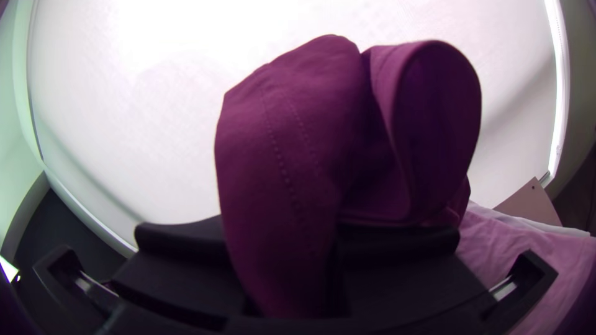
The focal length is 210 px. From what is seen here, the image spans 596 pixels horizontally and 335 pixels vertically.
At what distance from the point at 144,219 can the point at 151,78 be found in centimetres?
58.3

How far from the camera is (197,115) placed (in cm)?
33.8

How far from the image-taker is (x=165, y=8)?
22.2 centimetres

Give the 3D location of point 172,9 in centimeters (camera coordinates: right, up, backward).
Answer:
(-18.4, 19.3, -22.5)

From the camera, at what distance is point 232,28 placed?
250mm

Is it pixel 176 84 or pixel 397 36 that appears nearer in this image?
pixel 397 36

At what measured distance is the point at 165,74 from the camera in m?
0.289

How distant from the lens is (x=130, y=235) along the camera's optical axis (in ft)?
2.391

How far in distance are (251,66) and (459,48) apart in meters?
0.322

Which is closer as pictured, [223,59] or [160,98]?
[223,59]

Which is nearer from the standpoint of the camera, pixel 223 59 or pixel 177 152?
pixel 223 59

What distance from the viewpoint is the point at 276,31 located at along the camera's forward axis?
0.254 m

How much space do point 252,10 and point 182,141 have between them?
0.275m

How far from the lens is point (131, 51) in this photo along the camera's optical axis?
0.258 metres

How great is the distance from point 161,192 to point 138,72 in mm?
338

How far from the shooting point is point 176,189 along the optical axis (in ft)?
1.533

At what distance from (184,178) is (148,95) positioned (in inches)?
8.33

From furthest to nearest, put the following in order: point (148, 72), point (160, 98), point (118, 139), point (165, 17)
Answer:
point (118, 139), point (160, 98), point (148, 72), point (165, 17)

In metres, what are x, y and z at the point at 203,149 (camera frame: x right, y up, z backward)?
(-0.182, -0.014, -0.383)

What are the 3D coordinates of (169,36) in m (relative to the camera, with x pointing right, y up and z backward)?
(-0.197, 0.160, -0.251)

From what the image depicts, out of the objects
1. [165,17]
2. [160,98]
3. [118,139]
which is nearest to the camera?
[165,17]

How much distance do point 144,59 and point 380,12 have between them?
37.1 cm

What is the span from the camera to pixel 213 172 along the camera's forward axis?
42.0 cm
